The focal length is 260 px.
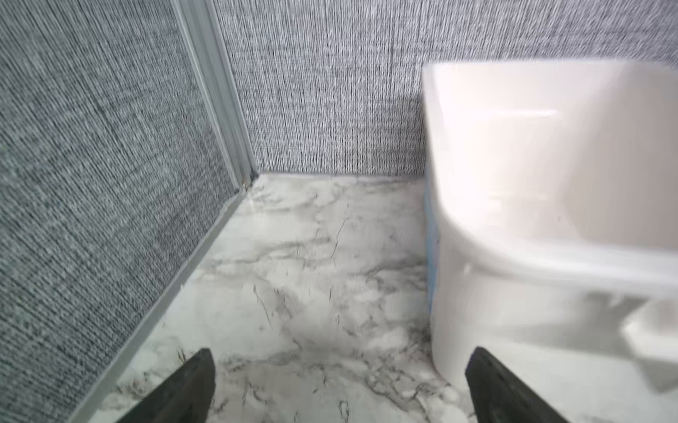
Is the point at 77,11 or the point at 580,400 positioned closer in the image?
the point at 580,400

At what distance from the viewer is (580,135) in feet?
1.105

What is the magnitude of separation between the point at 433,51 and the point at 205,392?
466 mm

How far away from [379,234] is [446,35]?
0.294m

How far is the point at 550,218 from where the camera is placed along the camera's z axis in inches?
14.49

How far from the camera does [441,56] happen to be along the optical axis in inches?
15.86

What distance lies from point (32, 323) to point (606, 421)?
0.479 metres

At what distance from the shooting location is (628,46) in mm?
364

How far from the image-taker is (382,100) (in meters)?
0.450

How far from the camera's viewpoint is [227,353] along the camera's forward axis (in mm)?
246

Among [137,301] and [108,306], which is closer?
[108,306]

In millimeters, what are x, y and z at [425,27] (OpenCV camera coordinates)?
(127, -253, 384)

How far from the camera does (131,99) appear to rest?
31.6 cm

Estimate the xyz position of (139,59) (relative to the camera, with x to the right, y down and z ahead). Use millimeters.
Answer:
(-247, -175, 323)

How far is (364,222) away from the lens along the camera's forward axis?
375 mm

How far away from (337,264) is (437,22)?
0.355 m

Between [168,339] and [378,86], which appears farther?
[378,86]

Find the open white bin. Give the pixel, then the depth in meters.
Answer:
(559, 258), 0.101 meters
